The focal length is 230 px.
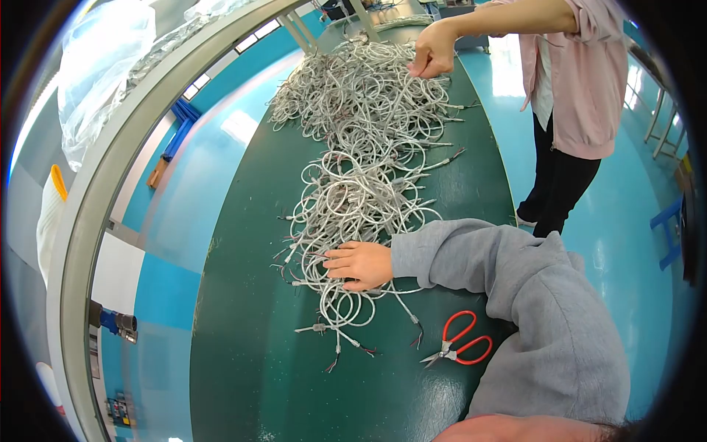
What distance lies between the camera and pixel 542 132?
1.585 ft

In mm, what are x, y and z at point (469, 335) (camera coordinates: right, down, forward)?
(197, 181, 319)

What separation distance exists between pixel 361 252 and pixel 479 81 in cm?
179.5

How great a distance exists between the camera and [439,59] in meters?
0.232

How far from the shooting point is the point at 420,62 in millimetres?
256

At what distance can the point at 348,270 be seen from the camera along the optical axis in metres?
0.405

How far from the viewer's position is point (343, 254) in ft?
1.400

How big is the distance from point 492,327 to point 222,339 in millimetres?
710

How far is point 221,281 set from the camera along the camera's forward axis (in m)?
0.659

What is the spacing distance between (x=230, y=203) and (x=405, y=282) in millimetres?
747

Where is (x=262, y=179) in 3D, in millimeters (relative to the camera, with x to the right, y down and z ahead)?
(-338, -186, 774)

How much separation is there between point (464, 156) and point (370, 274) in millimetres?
341

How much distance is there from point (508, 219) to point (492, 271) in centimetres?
14.3

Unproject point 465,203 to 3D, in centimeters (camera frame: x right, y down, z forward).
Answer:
(22.5, -5.3, 41.5)

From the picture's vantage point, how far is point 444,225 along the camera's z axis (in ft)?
1.149

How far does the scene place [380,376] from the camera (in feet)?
1.174

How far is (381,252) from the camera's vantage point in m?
0.390

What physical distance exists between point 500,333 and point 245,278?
2.137ft
